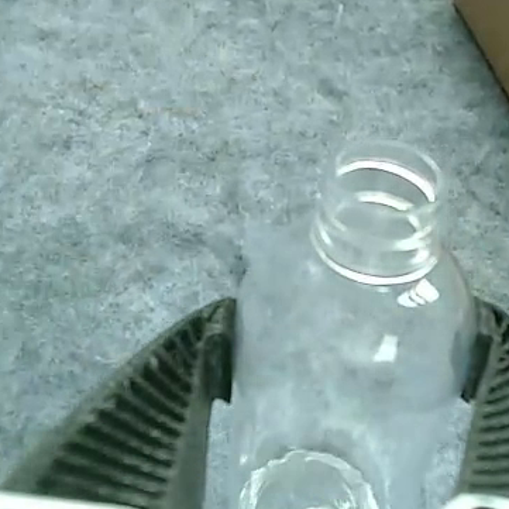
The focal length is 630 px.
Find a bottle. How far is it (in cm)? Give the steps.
Pixel: (356, 320)
Edges: (237, 334), (471, 341)
Size in pixels = √((471 − 237)² + (341 − 334)²) = 234 px
Actual size ≈ 4.1 cm
Distance from the camera = focal length × actual size ÷ size in pixels = 630 × 4.1 ÷ 234 = 11.0 cm
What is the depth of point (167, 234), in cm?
19.6
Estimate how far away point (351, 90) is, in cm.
22.2
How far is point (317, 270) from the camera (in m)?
0.10
